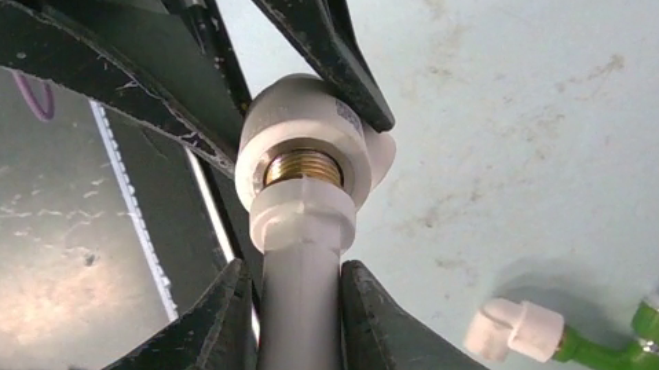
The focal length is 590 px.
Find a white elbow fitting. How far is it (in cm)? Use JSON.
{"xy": [519, 328], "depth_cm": 42.1}
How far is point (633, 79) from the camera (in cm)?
42.4
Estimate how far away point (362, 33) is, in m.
0.473
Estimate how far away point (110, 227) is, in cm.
54.1
